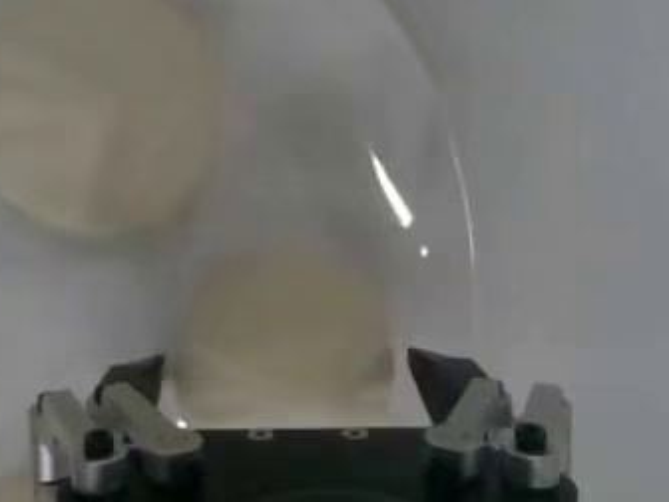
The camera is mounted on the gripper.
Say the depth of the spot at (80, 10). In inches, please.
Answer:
8
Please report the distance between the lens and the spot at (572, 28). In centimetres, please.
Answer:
30
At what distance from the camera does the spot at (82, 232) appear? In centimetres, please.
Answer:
21
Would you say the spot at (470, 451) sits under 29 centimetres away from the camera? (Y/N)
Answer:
Y
